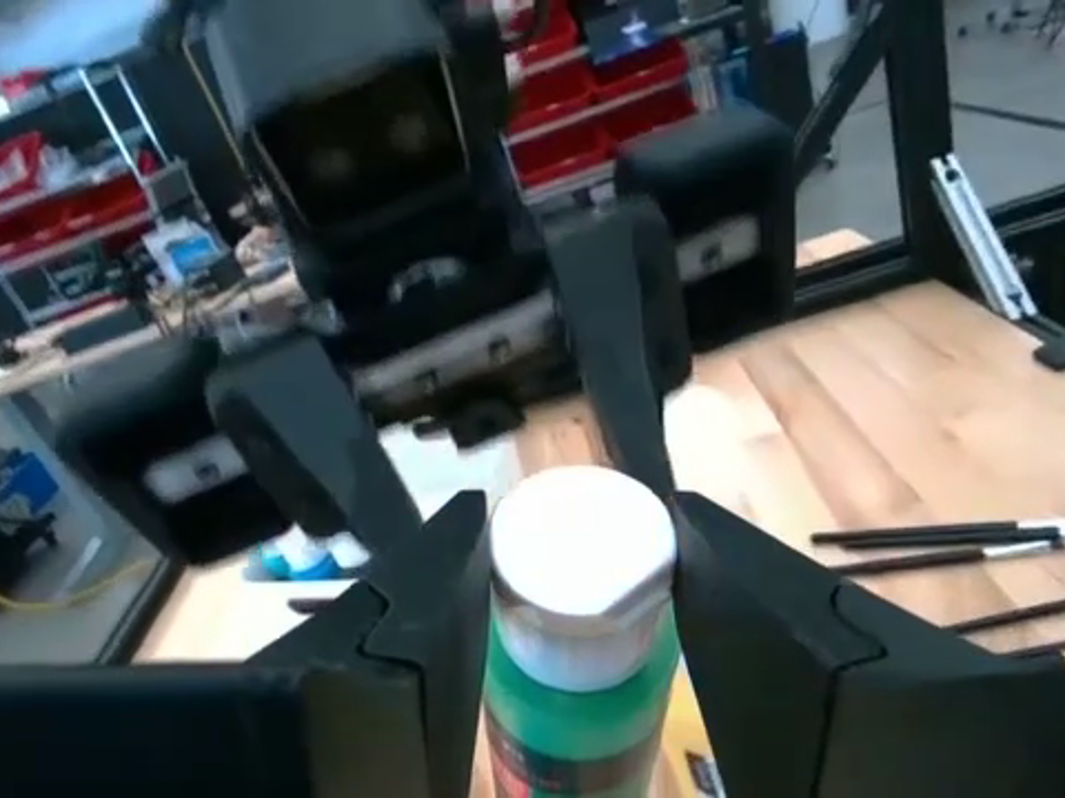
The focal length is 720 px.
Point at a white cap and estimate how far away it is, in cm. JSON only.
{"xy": [582, 524], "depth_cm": 10.0}
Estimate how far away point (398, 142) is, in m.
0.161
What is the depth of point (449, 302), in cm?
17.9
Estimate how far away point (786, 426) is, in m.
0.531
